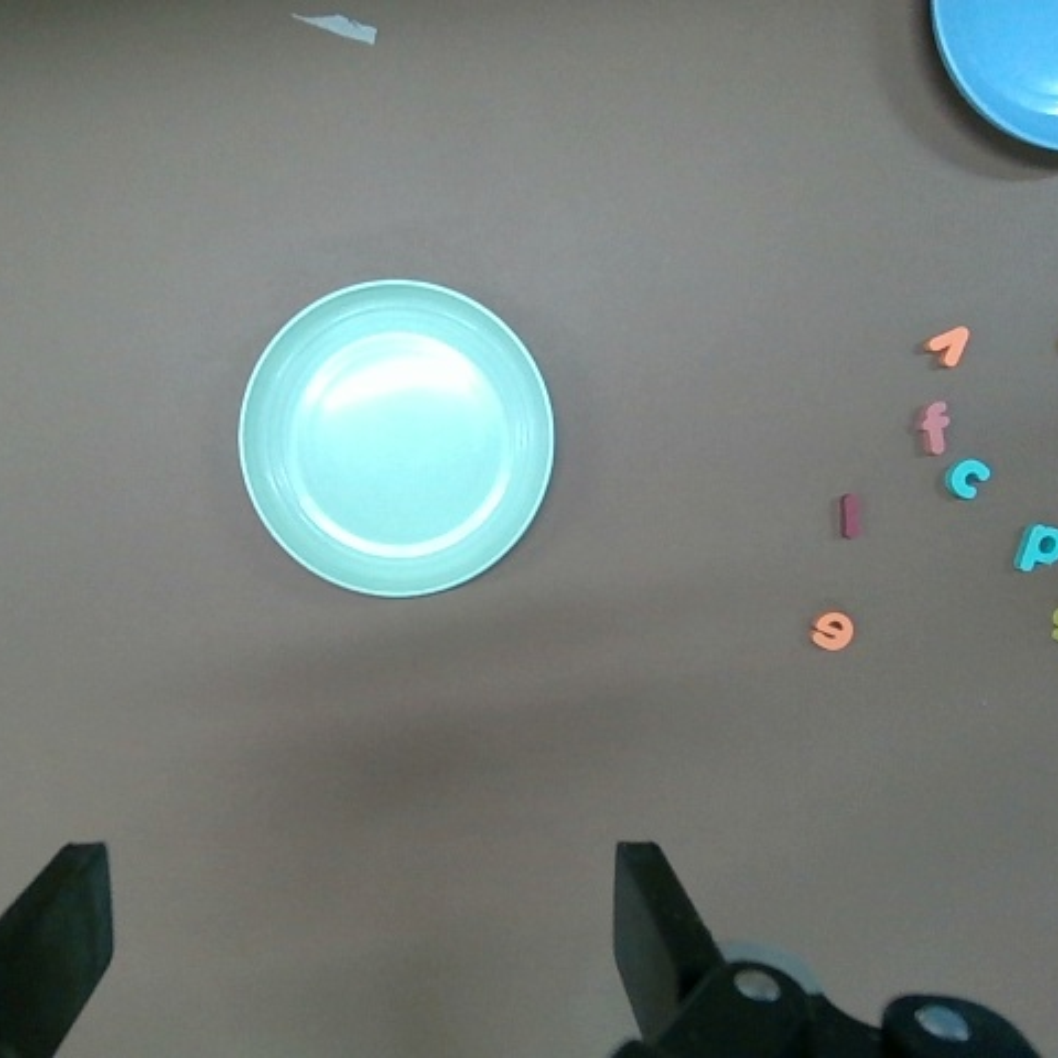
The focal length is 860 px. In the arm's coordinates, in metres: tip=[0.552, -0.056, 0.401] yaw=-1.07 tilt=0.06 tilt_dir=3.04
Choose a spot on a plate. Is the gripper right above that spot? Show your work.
Plate: pixel (395, 408)
Going straight down, the gripper lands at: (425, 549)
Error right in the picture ≈ -0.018 m
Error up in the picture ≈ 0.091 m
Picture right, in the arm's axes = (cos(yaw), sin(yaw)) = (cos(-1.07), sin(-1.07)) = (0.480, -0.877)
Picture up, in the arm's axes = (-sin(yaw), cos(yaw)) = (0.877, 0.480)
Move = error right × picture right + error up × picture up = -0.018 × (0.480, -0.877) + 0.091 × (0.877, 0.480) = (0.071, 0.059) m
New position = tip + move = (0.552, -0.056) + (0.071, 0.059) = (0.623, 0.003) m
Distance to move = √(0.071² + 0.059²) = 0.092 m
Lined up (within 0.02 m)? 0.092 ≥ 0.02, so no
